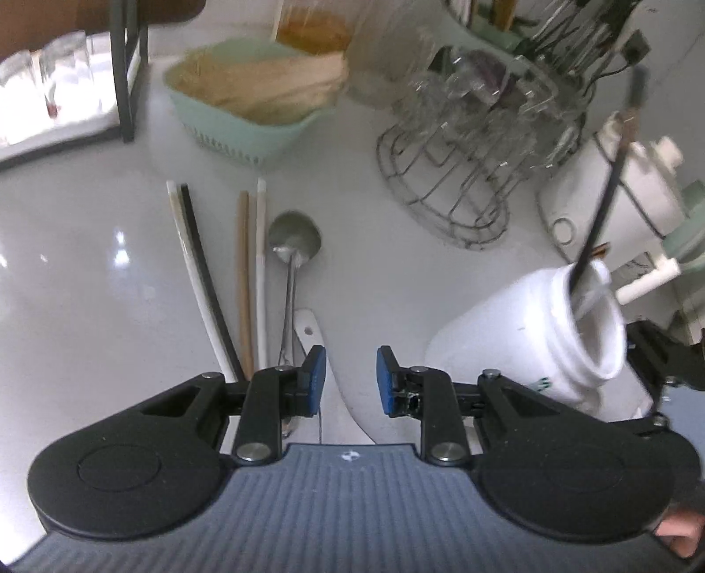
| the spot at (546, 315) depth estimate | 14.1 cm |
| the spot at (532, 347) depth estimate | 14.4 cm |
| the spot at (586, 319) depth estimate | 17.2 cm |
| the spot at (526, 128) depth estimate | 30.4 cm |
| the spot at (605, 99) depth estimate | 56.8 cm |
